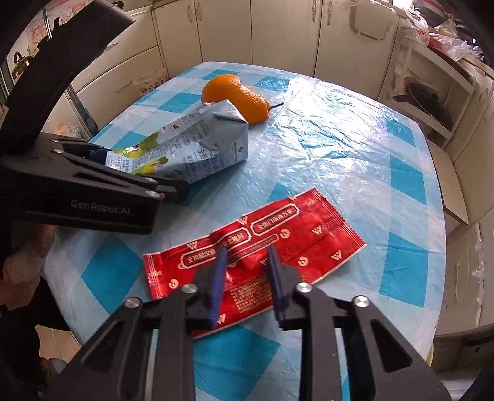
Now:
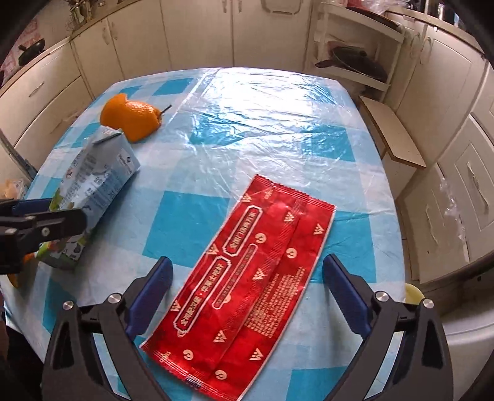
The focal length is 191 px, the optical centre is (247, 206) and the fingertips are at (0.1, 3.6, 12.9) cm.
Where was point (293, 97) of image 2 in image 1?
[384, 131]
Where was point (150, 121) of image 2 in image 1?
[261, 112]
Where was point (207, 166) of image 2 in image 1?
[317, 173]
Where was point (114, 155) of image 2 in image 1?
[229, 140]
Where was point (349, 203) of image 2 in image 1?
[418, 238]
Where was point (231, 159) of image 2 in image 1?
[337, 173]
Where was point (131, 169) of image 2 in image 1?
[238, 158]
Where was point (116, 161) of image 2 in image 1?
[228, 146]
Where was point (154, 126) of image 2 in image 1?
[263, 118]
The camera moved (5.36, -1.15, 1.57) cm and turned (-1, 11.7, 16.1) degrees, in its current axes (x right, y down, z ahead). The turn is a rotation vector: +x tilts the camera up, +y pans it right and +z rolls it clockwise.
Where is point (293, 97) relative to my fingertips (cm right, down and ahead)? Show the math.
Same point in image 1: (384, 131)
Lens distortion: too large to triangulate
Depth ≈ 22.0 cm
Right of the camera ≈ 6.2 cm
Down from the camera ≈ -14.6 cm
From the fingertips = (right, down, depth) - fingertips = (6.2, -14.6, 22.0) - (0.1, 3.6, 12.9) = (6.1, -18.2, 9.1) cm
Would the fingertips close on that exact spot? no
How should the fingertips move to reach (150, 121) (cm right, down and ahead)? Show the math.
Same point in image 1: (261, 112)
Lens distortion: too large to triangulate
Depth ≈ 17.7 cm
Right of the camera ≈ -10.8 cm
Down from the camera ≈ -9.5 cm
From the fingertips = (right, down, depth) - fingertips = (-10.8, -9.5, 17.7) - (0.1, 3.6, 12.9) = (-10.9, -13.1, 4.8) cm
Would the fingertips close on that exact spot? no
